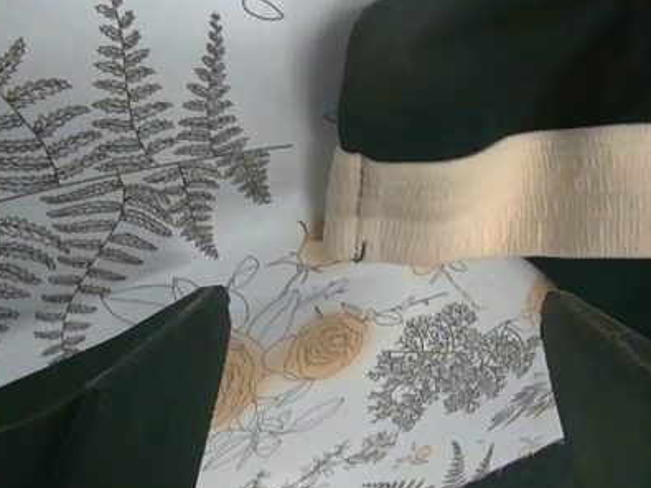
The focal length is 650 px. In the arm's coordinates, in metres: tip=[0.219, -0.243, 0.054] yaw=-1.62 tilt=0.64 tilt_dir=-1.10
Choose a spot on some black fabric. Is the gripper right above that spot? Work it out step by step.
Black fabric: pixel (602, 23)
Going straight down, the gripper lands at: (313, 233)
Offset right in the image ≈ 0.079 m
Offset up in the image ≈ 0.049 m
Image right, in the arm's axes = (cos(yaw), sin(yaw)) = (cos(-1.62), sin(-1.62)) = (-0.049, -0.999)
Image up, in the arm's axes = (-sin(yaw), cos(yaw)) = (0.999, -0.049)
Move = offset right × image right + offset up × image up = 0.079 × (-0.049, -0.999) + 0.049 × (0.999, -0.049) = (0.045, -0.081) m
New position = tip + move = (0.219, -0.243) + (0.045, -0.081) = (0.264, -0.324) m
Length of the move = √(0.045² + (-0.081)²) = 0.093 m
Lined up (within 0.02 m)? 0.093 ≥ 0.02, so no
